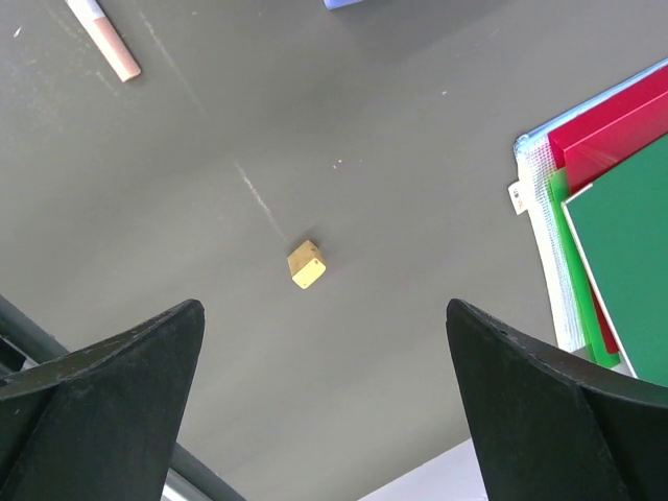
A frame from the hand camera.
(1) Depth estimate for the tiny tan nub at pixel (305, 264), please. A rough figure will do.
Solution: 276 mm or so.
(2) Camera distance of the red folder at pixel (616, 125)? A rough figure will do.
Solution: It's roughly 294 mm from the lens.
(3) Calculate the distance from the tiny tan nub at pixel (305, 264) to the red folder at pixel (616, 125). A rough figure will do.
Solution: I'd say 247 mm.
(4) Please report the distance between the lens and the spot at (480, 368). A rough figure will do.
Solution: 116 mm, roughly.
